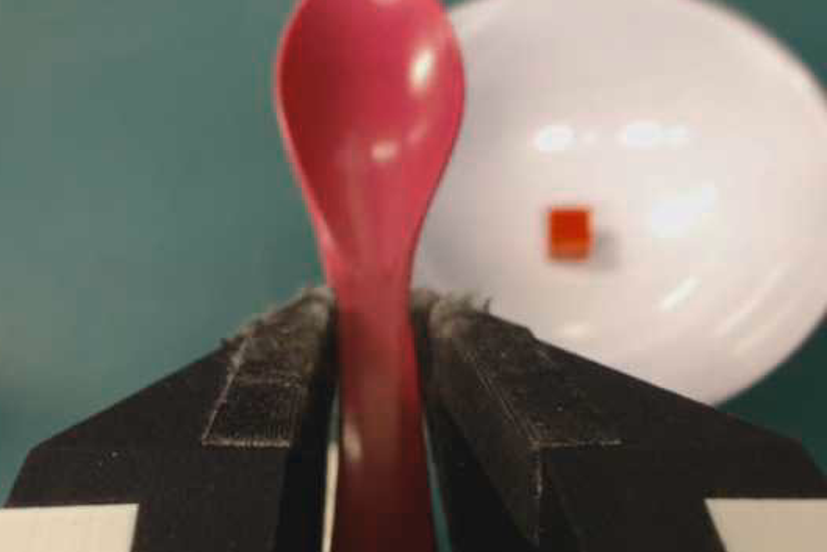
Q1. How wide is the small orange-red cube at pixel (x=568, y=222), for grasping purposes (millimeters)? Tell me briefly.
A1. About 14 millimetres across.

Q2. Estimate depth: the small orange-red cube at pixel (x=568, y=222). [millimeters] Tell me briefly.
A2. 341 millimetres or so.

